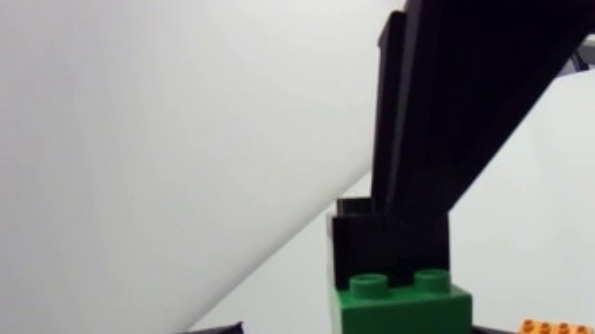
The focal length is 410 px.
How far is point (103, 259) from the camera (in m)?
0.56
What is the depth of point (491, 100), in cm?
9.2
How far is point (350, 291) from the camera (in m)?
0.10
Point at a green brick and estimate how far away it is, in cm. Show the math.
Location: (401, 327)
Edge pixels: (333, 331), (472, 320)
Apparent size = sqrt((472 - 333)**2 + (331 - 320)**2) = 139 px
Actual size ~ 3.3 cm
Depth = focal length * actual size / apparent size = 410 * 3.3 / 139 = 9.7 cm
